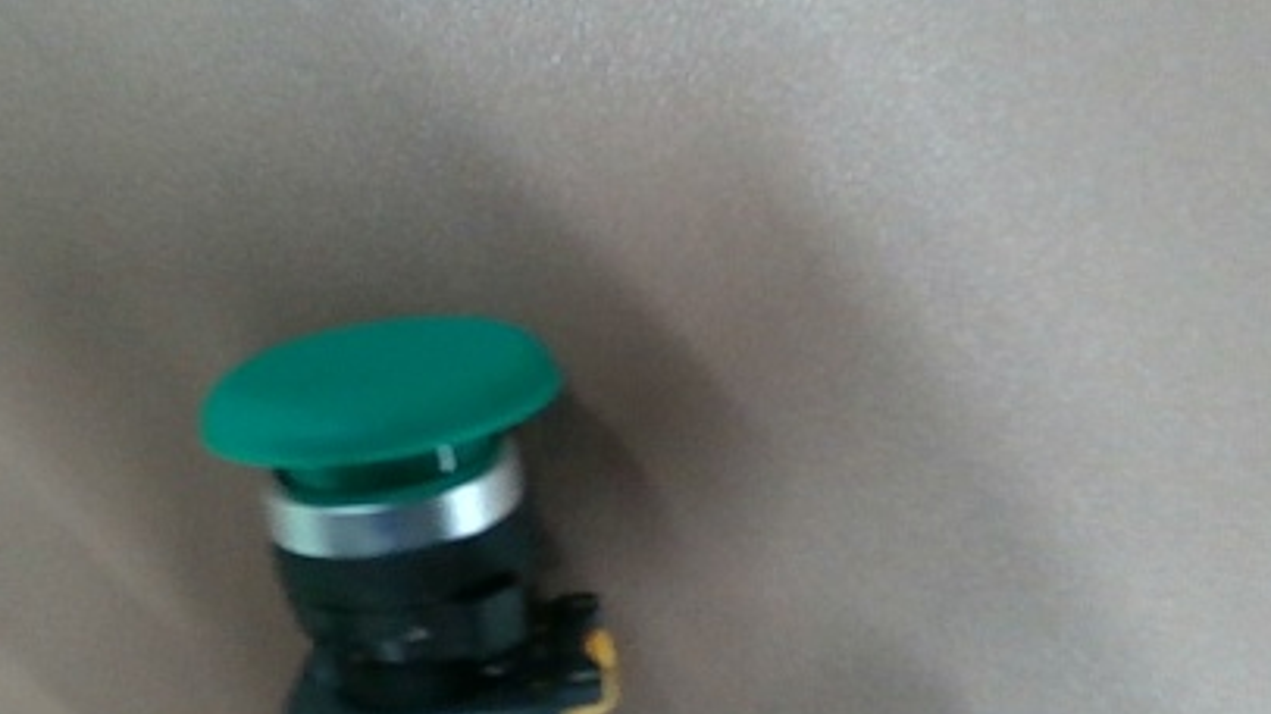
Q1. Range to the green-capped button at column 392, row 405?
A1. I'd estimate 13.0 cm.

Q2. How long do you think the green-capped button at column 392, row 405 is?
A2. Maybe 4.0 cm.

